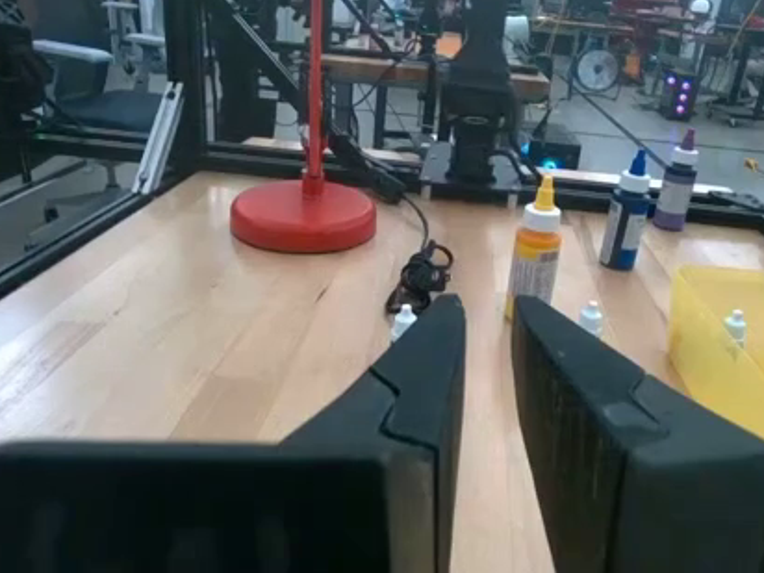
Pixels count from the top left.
What lateral offset do the fingertips have to make up to be aligned with the white cap at <590, 310>? A rough figure will do.
Answer: right by 0.12 m
Would the hand remain short of the orange bottle following a 0.7 m forward move along its axis? Answer yes or no.
Answer: no
how far left or right do the fingers have to go to be in line with the orange bottle
A rough figure will do.
Answer: right by 0.07 m
The white cap at <590, 310>: how far in front of the fingers, along the direction the hand points? A rough figure will do.
Answer: 0.34 m
